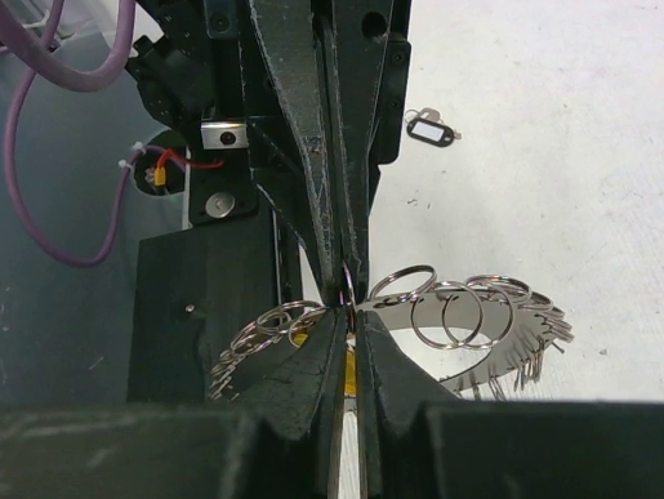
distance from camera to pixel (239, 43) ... 17 cm.
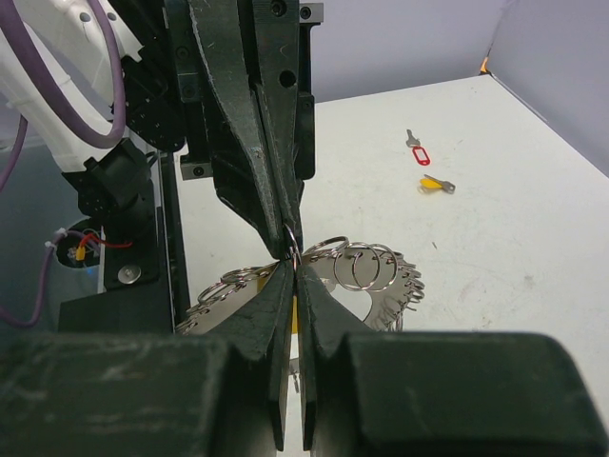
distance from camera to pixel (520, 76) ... 77 cm.
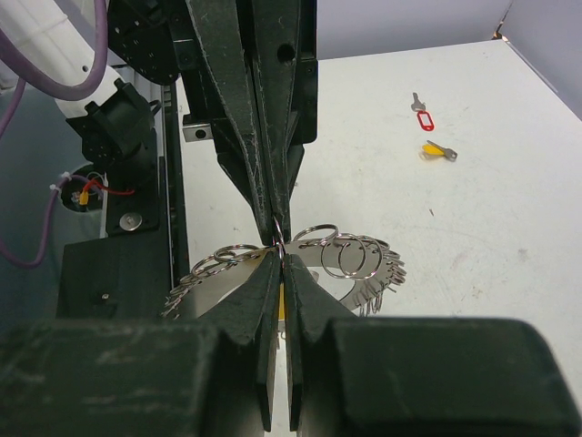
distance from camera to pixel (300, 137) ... 21 cm.
